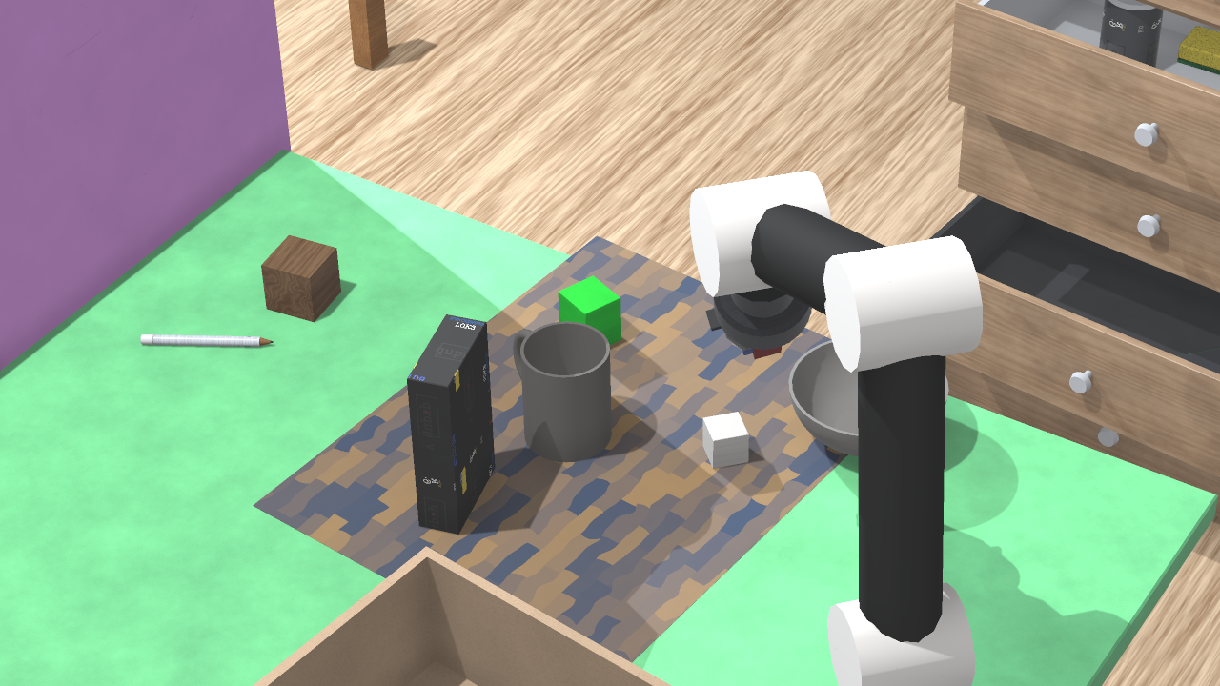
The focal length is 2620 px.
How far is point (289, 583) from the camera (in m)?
2.239
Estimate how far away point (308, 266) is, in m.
2.503
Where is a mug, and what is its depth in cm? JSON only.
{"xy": [564, 390], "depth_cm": 230.2}
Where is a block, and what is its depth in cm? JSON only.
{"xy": [592, 307], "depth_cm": 244.9}
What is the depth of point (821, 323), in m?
3.743
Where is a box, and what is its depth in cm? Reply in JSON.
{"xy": [452, 423], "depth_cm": 220.5}
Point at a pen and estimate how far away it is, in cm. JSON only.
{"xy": [203, 340], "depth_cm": 248.9}
